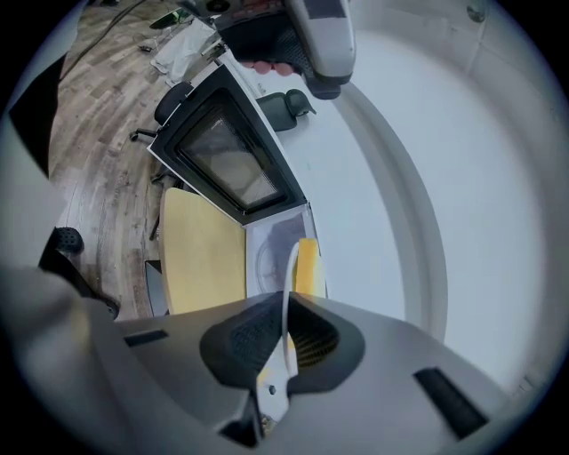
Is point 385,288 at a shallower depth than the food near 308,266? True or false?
False.

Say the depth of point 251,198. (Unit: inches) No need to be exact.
15 in.

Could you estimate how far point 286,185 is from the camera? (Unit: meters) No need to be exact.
0.32 m.

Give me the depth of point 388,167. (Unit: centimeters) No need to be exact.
64 cm.

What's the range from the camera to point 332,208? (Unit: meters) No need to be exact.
0.73 m.

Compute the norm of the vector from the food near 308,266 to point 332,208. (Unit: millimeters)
658 mm.

